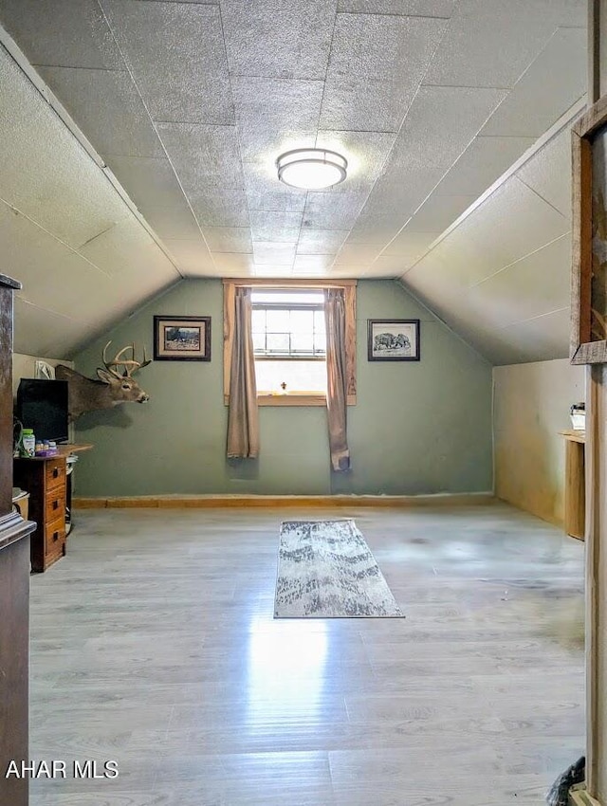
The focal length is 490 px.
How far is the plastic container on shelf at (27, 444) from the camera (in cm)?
345.1
